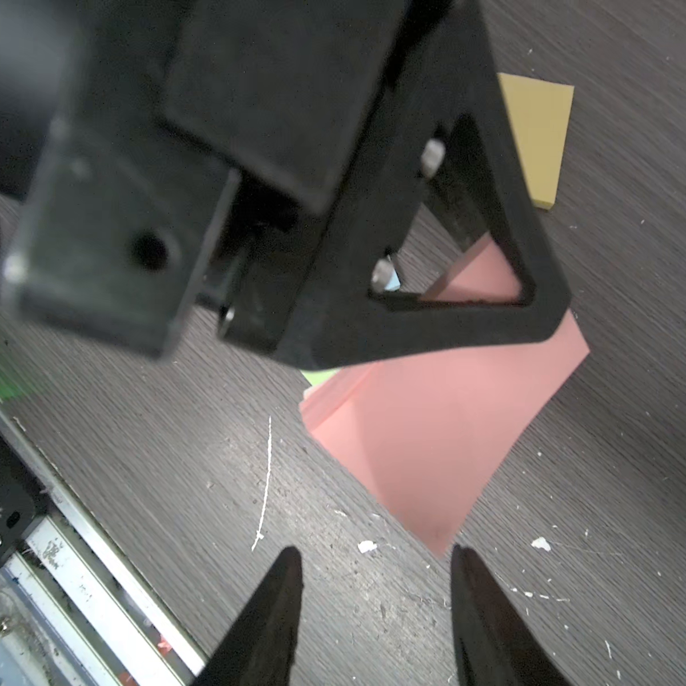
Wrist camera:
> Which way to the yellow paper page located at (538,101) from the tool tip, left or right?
Right.
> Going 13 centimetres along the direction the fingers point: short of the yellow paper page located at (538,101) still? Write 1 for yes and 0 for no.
1
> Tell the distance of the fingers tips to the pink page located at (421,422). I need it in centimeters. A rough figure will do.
About 3 centimetres.
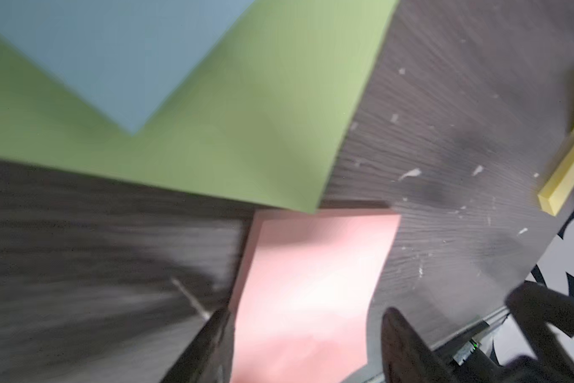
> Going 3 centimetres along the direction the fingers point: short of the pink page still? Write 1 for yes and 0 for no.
0
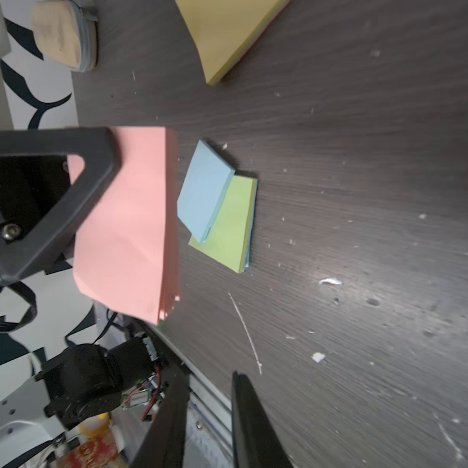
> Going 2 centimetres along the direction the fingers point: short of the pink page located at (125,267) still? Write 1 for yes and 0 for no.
1
